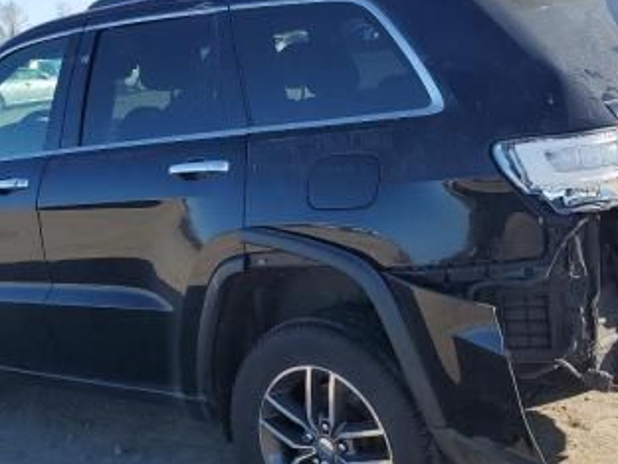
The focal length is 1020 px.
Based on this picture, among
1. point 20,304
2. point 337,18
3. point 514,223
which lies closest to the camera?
point 514,223

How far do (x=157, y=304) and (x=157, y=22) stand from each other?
1107 millimetres

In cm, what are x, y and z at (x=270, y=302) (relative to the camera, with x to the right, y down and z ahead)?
(-14, 25, 365)

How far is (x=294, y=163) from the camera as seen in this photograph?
3365mm

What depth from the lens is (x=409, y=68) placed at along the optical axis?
10.5 ft

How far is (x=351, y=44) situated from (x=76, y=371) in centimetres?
186

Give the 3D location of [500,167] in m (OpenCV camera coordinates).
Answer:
(0.55, -0.18, 2.92)

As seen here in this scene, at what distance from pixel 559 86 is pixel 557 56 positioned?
0.13 meters

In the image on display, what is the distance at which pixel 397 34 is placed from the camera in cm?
325

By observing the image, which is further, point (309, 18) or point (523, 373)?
point (309, 18)

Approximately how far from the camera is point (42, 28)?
14.7ft

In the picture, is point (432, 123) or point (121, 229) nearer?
point (432, 123)

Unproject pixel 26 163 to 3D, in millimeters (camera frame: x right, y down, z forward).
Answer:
(-1193, -289, 4330)

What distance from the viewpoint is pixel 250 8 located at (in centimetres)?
369

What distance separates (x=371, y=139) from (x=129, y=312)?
130cm

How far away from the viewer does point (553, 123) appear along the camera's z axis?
2909 mm

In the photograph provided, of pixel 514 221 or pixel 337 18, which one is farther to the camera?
pixel 337 18

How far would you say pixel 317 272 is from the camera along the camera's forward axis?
338 centimetres

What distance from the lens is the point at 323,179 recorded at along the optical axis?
328 centimetres

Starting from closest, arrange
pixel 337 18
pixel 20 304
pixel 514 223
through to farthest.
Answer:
pixel 514 223, pixel 337 18, pixel 20 304

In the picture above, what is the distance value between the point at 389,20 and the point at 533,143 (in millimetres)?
687

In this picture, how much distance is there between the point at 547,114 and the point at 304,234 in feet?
2.83

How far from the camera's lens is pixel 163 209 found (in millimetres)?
3729
